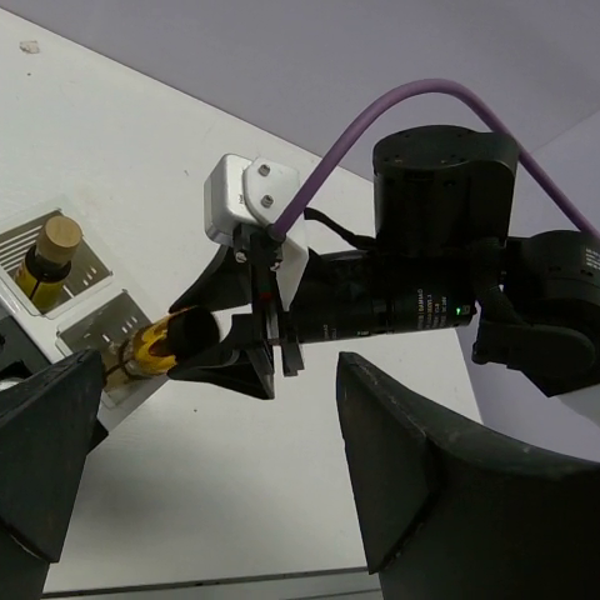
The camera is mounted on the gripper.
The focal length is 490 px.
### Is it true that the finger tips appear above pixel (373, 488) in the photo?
yes

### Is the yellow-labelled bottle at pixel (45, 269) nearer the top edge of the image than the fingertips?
yes

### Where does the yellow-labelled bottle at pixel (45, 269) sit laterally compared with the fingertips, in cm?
left by 14.5

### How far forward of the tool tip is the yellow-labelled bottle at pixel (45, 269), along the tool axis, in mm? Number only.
184

